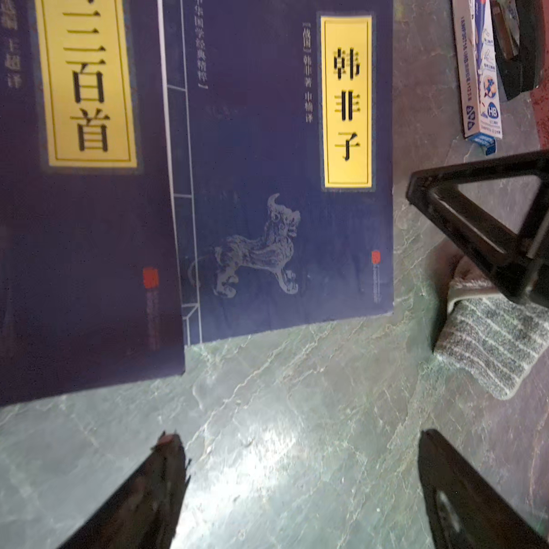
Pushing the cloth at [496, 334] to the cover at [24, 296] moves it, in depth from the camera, closer
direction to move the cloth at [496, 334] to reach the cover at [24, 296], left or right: left
